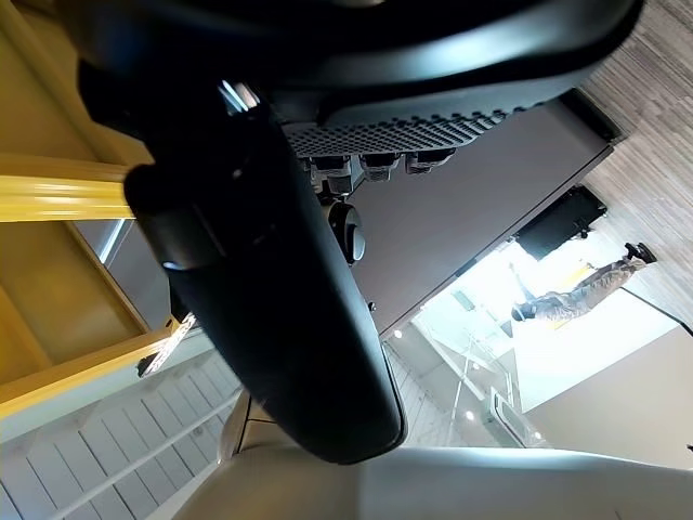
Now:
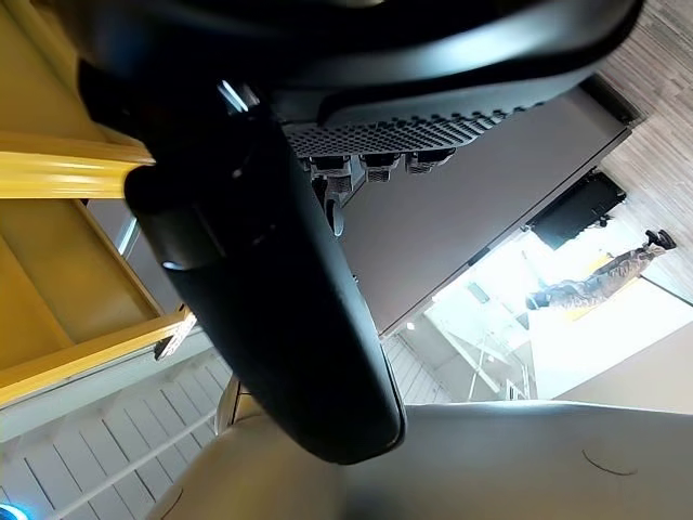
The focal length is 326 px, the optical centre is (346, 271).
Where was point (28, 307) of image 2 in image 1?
[6, 325]
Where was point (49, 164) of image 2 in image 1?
[34, 185]
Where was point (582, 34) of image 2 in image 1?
on the gripper
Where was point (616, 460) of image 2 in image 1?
out of view
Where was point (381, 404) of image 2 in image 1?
on the gripper
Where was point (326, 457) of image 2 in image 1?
on the gripper
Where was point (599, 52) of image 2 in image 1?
on the gripper
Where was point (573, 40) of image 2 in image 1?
on the gripper
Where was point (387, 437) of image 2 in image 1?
on the gripper
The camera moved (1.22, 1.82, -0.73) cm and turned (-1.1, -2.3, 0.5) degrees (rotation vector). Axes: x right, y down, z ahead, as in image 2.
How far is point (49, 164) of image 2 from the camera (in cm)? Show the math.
Same point in image 1: (34, 185)
Lens distortion: small
Without the rotation = (34, 185) rotated by (1.1, 2.3, -0.5) degrees = (56, 184)
Parallax in y = 184 - 164 = 20 px
Pixels from centre = 184 - 271 = -87 px
Depth = (focal length * move down - pixels from centre * move ahead) / parallax = (326 * 1.82 - (-87) * (-0.73)) / 20 = (593.32 - 63.51) / 20 = 529.81 / 20 = 26.5 cm
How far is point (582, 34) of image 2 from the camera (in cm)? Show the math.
Same point in image 1: it moves with the camera, so can't triangulate
Depth ~ 4.0 cm
